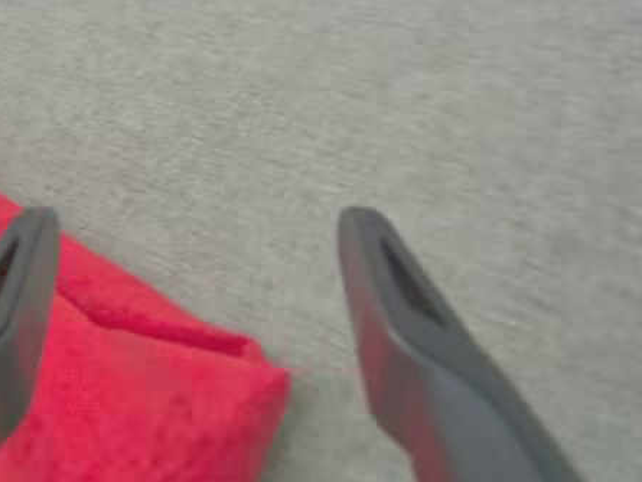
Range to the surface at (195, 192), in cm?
Around 20.9 cm
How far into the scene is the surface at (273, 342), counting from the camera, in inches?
Around 7.2 in
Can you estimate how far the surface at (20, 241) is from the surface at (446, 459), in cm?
Around 5.9 cm
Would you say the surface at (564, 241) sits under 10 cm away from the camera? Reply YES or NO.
NO
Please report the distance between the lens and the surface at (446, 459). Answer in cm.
Around 7.5 cm
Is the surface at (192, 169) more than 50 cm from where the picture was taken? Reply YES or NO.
NO
